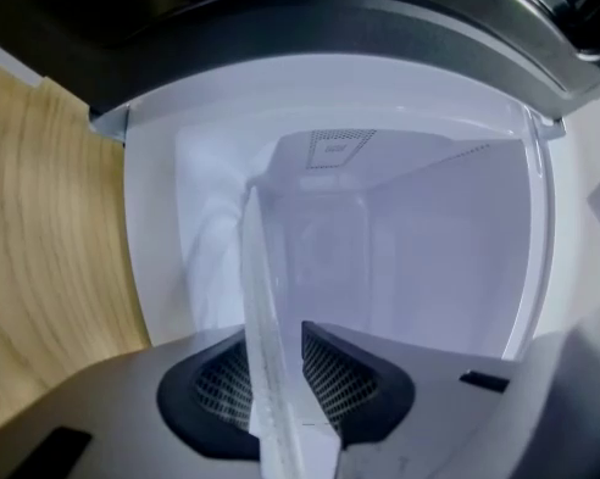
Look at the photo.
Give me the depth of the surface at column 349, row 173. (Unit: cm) Around 26.4 centimetres.
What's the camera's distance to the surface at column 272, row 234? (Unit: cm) Around 31.1 centimetres.
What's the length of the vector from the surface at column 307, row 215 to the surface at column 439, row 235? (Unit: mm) Around 205 millimetres.
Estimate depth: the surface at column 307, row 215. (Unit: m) Around 0.325 metres.
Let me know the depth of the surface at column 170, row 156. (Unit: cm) Around 5.8 centimetres.
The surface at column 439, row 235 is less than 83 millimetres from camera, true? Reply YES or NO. NO.
